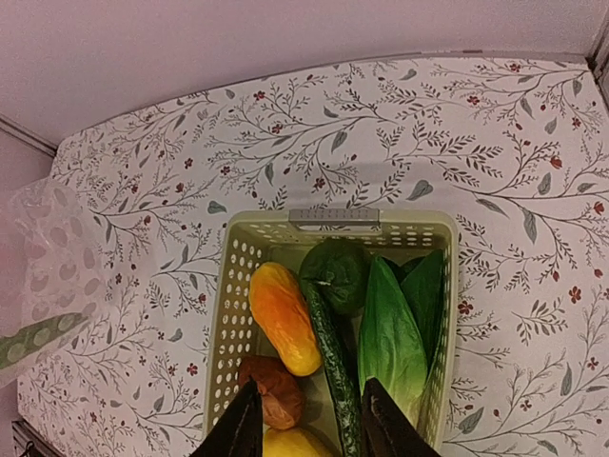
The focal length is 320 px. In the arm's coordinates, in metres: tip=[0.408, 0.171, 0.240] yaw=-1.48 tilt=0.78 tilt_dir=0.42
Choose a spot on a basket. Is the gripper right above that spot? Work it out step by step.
Basket: pixel (261, 237)
Going straight down, the gripper lands at: (373, 347)
Offset right in the picture ≈ -0.115 m
Offset up in the picture ≈ 0.112 m
Picture right, in the arm's axes = (cos(yaw), sin(yaw)) = (cos(-1.48), sin(-1.48)) = (0.091, -0.996)
Picture up, in the arm's axes = (-sin(yaw), cos(yaw)) = (0.996, 0.091)
Move = offset right × picture right + offset up × picture up = -0.115 × (0.091, -0.996) + 0.112 × (0.996, 0.091) = (0.101, 0.125) m
Target = tip + move = (0.408, 0.171) + (0.101, 0.125) = (0.509, 0.296) m
Distance to move = √(0.101² + 0.125²) = 0.161 m
Lined up (within 0.02 m)? 0.161 ≥ 0.02, so no
